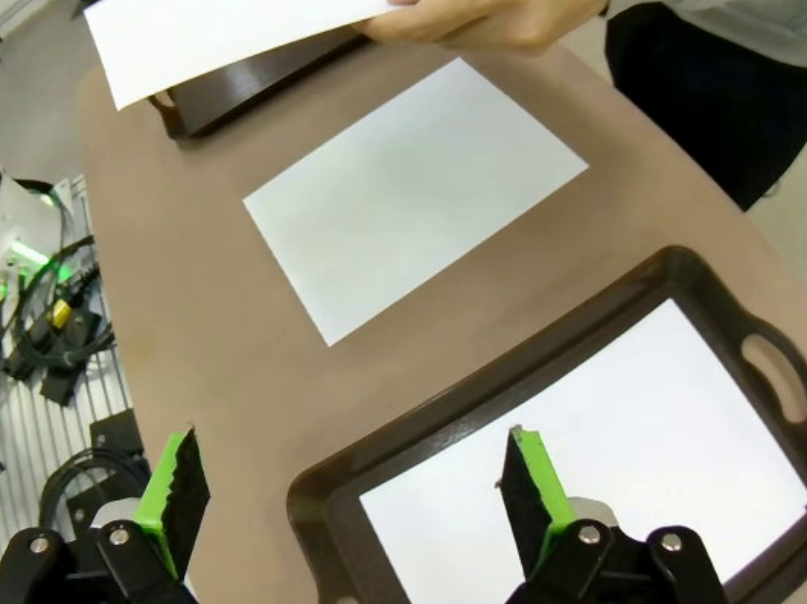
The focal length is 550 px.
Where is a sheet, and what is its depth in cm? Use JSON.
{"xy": [442, 166], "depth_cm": 52.9}
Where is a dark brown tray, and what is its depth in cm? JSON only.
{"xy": [340, 545], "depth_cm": 39.7}
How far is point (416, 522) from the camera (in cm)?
38.9
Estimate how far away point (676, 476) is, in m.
0.340
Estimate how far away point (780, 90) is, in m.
0.446
